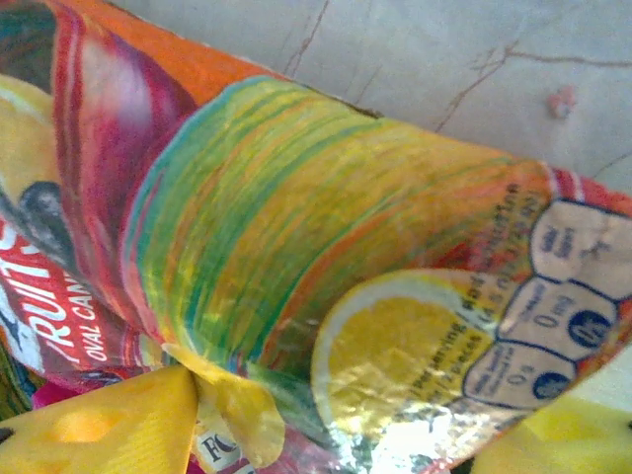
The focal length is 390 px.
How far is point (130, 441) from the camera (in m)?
0.063
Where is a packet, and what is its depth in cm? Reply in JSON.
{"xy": [380, 288], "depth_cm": 5.0}
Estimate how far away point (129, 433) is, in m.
0.064
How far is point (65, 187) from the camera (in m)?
0.060
